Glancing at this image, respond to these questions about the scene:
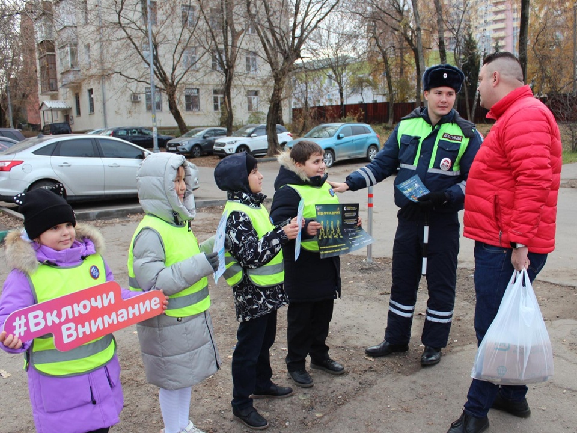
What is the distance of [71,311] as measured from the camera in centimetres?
220

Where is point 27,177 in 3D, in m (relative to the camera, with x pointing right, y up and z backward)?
(-5.09, 0.77, -9.86)

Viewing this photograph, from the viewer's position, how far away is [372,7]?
27.9 metres

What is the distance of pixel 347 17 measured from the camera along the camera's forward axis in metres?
28.3

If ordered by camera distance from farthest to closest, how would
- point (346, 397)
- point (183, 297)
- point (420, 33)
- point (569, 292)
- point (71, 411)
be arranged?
1. point (420, 33)
2. point (569, 292)
3. point (346, 397)
4. point (183, 297)
5. point (71, 411)

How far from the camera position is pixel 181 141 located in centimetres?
2491

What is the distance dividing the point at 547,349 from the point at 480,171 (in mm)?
1049

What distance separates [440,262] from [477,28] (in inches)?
1536

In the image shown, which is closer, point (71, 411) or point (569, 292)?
point (71, 411)

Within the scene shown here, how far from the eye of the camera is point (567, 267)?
6.23m

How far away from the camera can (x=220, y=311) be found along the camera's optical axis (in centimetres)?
492

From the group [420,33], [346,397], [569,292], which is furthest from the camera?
[420,33]

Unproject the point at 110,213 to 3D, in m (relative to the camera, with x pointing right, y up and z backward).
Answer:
(-3.46, 0.05, -9.80)

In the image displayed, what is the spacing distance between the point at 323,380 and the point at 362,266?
9.58ft

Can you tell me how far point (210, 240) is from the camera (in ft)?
10.1

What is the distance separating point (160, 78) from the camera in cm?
2708

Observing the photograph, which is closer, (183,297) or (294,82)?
(183,297)

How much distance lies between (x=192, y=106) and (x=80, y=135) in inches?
1179

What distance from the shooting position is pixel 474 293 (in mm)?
5305

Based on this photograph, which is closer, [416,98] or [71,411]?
[71,411]

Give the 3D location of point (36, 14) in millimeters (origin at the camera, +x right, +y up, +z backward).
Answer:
(-5605, 4483, -11211)

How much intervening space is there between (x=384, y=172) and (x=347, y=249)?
98 centimetres

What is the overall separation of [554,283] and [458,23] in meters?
30.6
